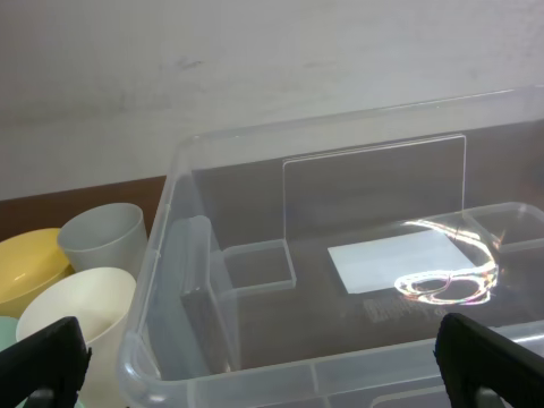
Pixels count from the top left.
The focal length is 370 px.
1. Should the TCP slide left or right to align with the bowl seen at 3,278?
My answer: left.
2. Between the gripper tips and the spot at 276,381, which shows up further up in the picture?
The gripper tips are further up in the picture.
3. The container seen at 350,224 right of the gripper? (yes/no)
Yes.
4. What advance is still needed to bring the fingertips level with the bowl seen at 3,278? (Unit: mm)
243 millimeters more.
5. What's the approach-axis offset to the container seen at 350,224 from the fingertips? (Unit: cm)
About 28.4 centimeters, forward only.
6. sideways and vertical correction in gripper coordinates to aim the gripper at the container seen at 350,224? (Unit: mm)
Shift 93 millimeters right and 126 millimeters down.
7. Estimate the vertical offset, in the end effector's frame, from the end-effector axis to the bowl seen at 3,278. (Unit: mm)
Shift 169 millimeters down.
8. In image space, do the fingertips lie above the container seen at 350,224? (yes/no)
No.
